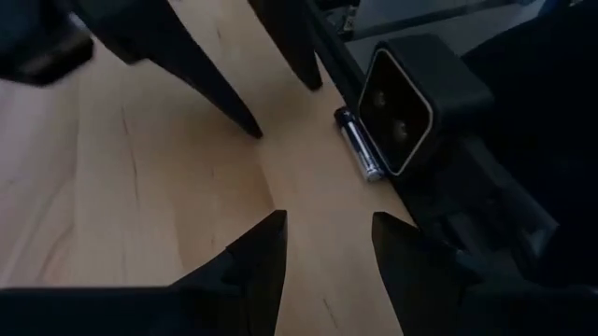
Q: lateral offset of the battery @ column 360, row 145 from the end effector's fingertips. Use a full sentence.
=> Measured left/right from the fingertips, the battery @ column 360, row 145 sits 19 millimetres to the right.
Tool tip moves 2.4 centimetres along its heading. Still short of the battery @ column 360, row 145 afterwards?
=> Yes
